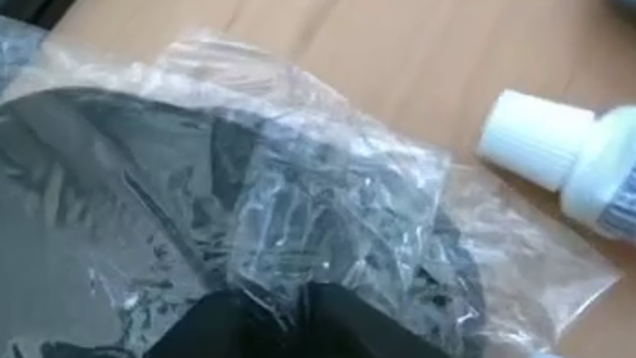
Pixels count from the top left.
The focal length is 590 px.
Euclidean distance the spot at (163, 114) to the spot at (265, 97) (millimetres)	23
farther target (the spot at (163, 114), the spot at (466, 41))	spot at (466, 41)
distance from the spot at (265, 236) to the spot at (286, 174) (millimetres)	13
the spot at (286, 174) distance from lens (millimetres)	117
farther from camera (the spot at (614, 10) vs the spot at (265, 97))	spot at (614, 10)
depth reading for the spot at (247, 289) (millimetres)	109
the spot at (265, 236) depth estimate (millimetres)	113
